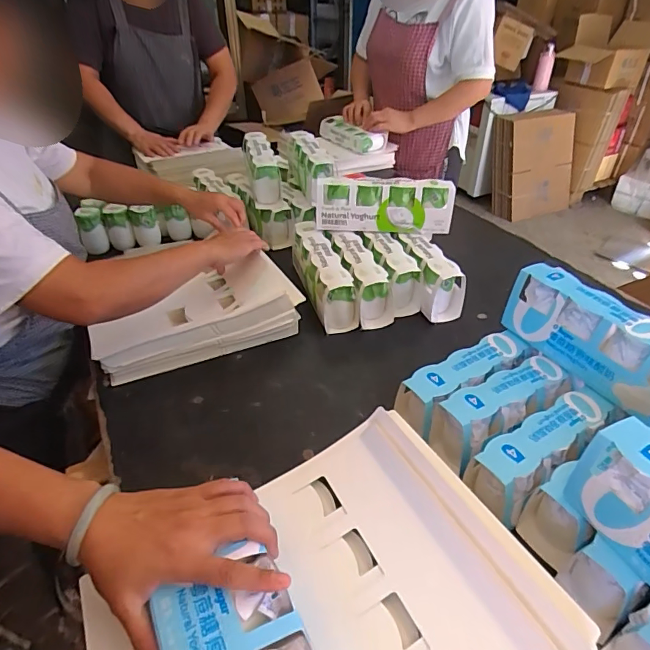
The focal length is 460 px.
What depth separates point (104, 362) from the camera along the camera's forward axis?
70.5 cm

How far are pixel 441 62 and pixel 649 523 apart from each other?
1.438 m

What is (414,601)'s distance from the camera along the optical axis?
385 millimetres

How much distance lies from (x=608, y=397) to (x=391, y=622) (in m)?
0.383

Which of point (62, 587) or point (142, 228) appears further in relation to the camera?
point (142, 228)

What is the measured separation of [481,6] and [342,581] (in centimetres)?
149.7

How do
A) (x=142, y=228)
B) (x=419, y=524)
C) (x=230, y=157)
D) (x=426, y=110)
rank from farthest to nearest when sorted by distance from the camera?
(x=426, y=110) > (x=230, y=157) > (x=142, y=228) > (x=419, y=524)

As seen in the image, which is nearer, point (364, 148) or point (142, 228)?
point (142, 228)

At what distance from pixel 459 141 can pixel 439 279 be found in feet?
3.058

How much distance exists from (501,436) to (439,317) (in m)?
0.366

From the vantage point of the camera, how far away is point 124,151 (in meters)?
1.478

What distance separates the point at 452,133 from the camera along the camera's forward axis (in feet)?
4.848

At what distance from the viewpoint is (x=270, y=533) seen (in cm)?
38.6

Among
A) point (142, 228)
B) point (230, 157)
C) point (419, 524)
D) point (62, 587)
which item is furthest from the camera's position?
point (230, 157)

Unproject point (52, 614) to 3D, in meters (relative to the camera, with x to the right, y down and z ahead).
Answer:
(-0.723, 0.767, 1.231)

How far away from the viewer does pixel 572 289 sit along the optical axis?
0.595 meters

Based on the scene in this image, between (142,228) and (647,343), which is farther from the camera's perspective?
(142,228)

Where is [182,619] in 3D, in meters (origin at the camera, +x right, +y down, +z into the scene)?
(-0.103, 0.212, 0.333)

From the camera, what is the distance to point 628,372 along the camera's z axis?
536mm

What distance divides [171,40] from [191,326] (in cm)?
116.4

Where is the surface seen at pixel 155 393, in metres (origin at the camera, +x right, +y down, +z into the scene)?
(-0.266, 0.107, 0.727)

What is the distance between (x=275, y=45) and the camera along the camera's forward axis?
208.3cm

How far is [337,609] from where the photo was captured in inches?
15.18
